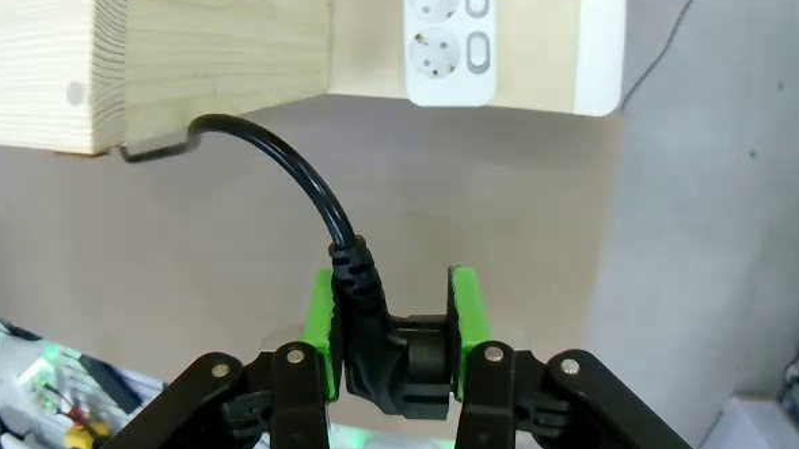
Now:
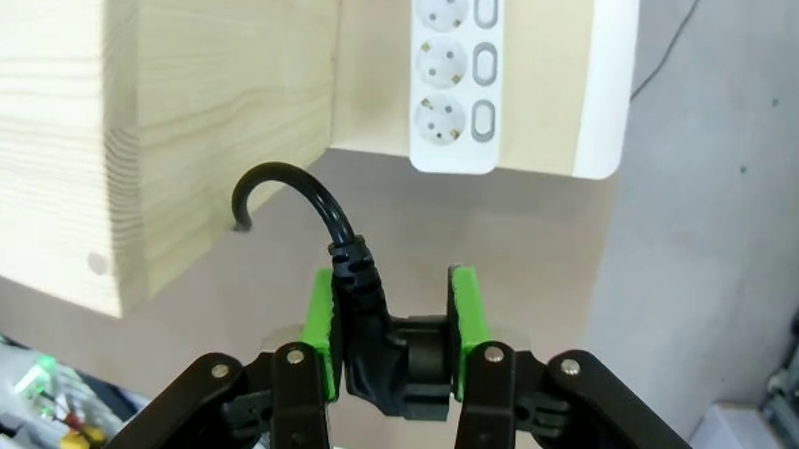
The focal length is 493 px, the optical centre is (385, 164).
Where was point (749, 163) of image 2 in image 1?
[758, 148]
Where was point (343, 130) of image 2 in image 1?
[340, 75]
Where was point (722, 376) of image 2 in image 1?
[738, 368]
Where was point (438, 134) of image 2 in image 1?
[434, 71]
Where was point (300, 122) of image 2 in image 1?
[295, 50]
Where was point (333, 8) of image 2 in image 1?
out of view
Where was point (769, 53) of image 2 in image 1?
[772, 37]
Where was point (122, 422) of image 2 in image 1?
[126, 415]
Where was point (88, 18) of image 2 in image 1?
out of view
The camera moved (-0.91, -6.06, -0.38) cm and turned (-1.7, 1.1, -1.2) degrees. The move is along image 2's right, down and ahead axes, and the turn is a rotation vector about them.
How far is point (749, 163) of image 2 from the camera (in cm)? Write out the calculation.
In image 1: (758, 148)
Lens distortion: too large to triangulate
Estimated depth: about 126.4 cm
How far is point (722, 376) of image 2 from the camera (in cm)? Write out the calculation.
In image 1: (738, 368)
Lens distortion: too large to triangulate
Estimated depth: about 141.8 cm
